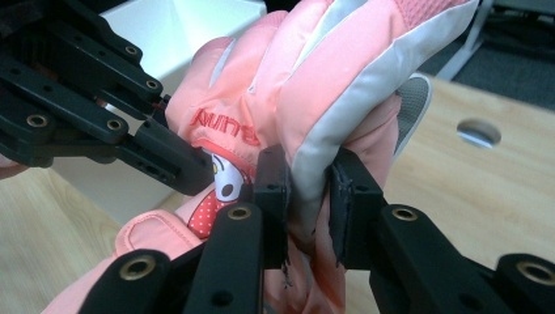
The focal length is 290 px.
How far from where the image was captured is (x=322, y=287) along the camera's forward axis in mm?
96

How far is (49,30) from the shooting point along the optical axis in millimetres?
114

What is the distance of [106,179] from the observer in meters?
0.280

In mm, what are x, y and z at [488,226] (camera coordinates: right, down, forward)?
(215, 71, 286)

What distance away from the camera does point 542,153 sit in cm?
33.4

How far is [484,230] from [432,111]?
179mm

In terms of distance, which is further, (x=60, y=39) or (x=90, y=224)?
(x=90, y=224)

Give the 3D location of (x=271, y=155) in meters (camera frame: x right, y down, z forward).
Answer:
(-0.002, -0.001, 0.092)

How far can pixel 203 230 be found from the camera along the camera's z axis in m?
0.107

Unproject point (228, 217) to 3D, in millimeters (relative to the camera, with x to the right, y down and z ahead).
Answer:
(-11, 14, 66)

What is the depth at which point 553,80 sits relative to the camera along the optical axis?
1266 millimetres

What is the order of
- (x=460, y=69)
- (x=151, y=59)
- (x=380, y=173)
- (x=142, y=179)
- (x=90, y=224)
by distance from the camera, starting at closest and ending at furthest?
(x=380, y=173), (x=142, y=179), (x=90, y=224), (x=151, y=59), (x=460, y=69)

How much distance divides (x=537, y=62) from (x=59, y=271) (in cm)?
190.8

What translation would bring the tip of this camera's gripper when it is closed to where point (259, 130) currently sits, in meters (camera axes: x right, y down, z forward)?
(-0.016, -0.017, 0.001)

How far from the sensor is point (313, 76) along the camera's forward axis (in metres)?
0.080

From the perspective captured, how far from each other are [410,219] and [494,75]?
165.3 centimetres

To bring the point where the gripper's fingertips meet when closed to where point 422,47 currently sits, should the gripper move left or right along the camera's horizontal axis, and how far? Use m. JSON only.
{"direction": "right", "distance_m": 0.029}

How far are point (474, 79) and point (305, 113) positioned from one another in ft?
5.178

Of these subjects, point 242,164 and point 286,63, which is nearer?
point 286,63

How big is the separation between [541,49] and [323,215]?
1.931 m

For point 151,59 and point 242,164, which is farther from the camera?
point 151,59

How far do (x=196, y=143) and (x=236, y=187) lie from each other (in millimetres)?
27

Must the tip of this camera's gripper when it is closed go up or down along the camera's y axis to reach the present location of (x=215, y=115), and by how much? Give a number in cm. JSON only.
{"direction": "up", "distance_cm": 2.3}

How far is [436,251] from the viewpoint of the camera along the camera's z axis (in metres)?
0.055

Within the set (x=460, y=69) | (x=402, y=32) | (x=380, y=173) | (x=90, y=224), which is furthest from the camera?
(x=460, y=69)

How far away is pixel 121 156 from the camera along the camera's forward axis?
0.360 ft

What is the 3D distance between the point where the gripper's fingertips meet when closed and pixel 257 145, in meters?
0.020
